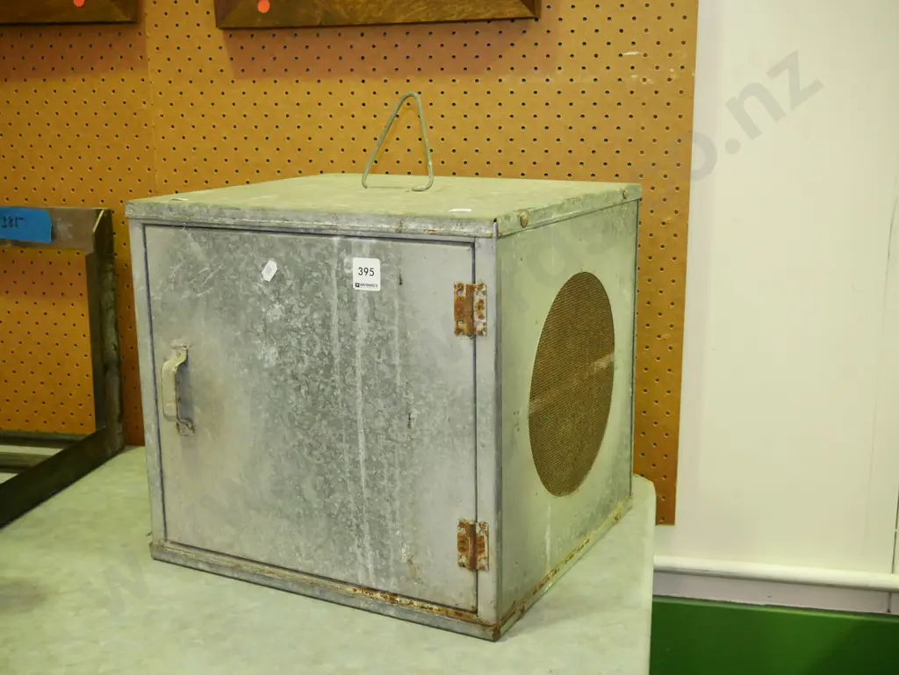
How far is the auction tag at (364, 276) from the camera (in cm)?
90.7
